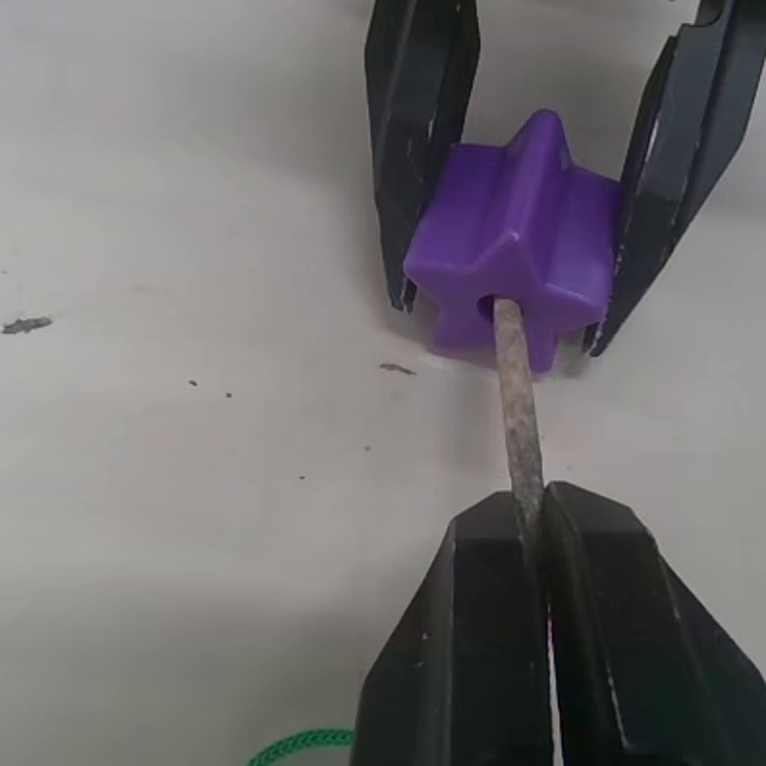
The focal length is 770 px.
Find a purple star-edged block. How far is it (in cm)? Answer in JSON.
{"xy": [518, 222], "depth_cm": 10.9}
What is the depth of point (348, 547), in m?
0.118
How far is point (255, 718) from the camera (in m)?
0.106
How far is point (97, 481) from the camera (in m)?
0.116
